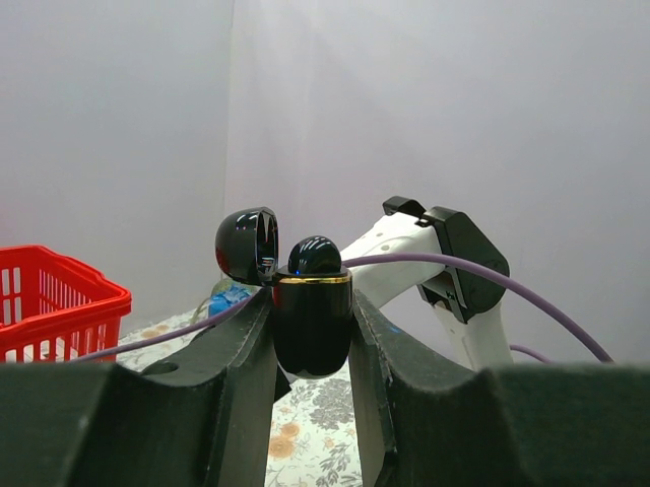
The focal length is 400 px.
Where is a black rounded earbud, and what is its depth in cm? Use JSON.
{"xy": [247, 235], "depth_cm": 10.3}
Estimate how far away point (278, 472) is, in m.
0.550
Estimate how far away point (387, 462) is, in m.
0.068
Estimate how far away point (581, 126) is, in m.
0.685
